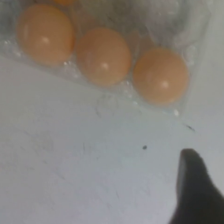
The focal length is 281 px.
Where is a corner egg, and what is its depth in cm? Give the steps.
Location: (161, 75)
Endpoints: (140, 55), (181, 96)
Span in the image = sqrt((181 - 140)^2 + (96 - 55)^2) = 58 px
Actual span ≈ 4.6 cm
Depth = focal length * actual span / span in the image = 281 * 4.6 / 58 = 22.3 cm
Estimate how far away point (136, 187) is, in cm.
28.0
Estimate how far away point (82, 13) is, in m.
0.25
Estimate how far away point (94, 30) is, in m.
0.22
